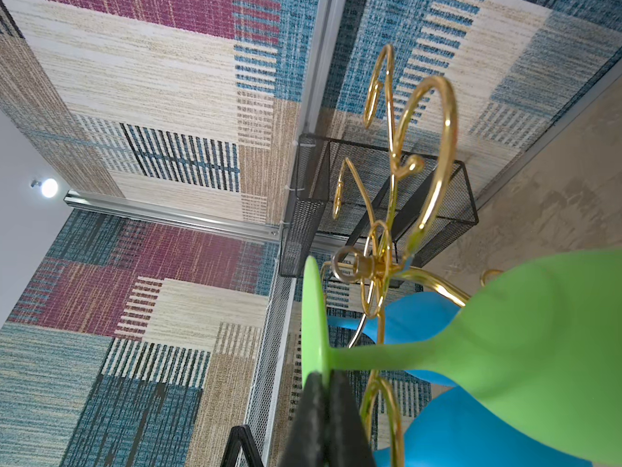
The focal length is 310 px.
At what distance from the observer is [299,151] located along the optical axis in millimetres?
556

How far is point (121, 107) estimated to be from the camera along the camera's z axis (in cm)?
56.0

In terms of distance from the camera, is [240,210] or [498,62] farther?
[240,210]

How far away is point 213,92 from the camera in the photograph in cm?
52.0

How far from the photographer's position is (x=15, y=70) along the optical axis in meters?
0.516

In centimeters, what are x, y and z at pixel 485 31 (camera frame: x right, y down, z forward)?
(23.5, -25.3, 39.8)

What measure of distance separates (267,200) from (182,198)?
21.4 centimetres

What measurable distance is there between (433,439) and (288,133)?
0.496 meters

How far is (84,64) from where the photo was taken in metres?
0.492

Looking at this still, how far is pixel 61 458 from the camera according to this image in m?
0.632

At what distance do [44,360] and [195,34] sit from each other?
68.4cm

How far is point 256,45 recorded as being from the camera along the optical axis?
1.467ft

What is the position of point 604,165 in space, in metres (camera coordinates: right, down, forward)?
(0.372, -0.081, 0.377)

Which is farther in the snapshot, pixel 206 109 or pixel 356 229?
pixel 356 229

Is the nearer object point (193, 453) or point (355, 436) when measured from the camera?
point (355, 436)

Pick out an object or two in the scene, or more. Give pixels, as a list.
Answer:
- green wine glass (610, 358)
- gold rack (362, 269)

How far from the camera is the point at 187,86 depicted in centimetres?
51.1

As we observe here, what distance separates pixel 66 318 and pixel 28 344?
72 mm
